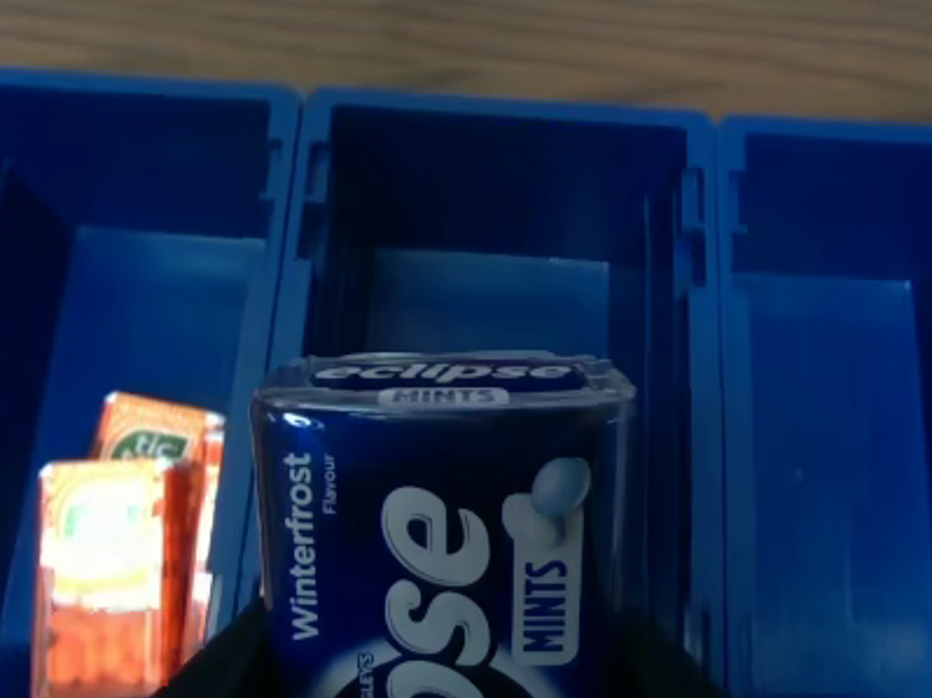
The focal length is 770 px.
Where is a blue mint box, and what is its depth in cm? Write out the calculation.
Location: (447, 568)
Edge pixels: (265, 566), (620, 566)
Span in the image = 620 - 265 = 355 px
Physical span ≈ 3.6 cm
Depth = focal length × physical span / span in the image = 770 × 3.6 / 355 = 7.8 cm
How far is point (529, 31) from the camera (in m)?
0.285
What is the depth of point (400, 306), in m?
0.251
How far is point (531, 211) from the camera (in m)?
0.227
